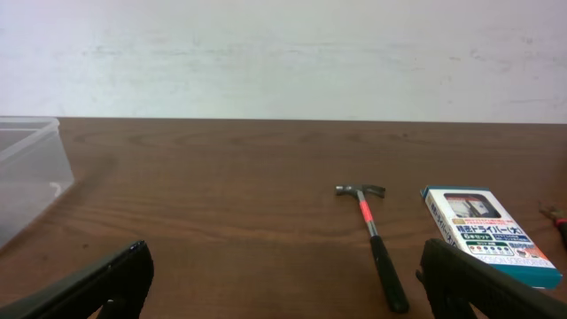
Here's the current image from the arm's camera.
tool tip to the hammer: 21cm.
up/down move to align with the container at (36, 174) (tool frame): Down by 9cm.
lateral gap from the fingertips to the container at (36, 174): Left by 30cm.
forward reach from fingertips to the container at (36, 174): 24cm.
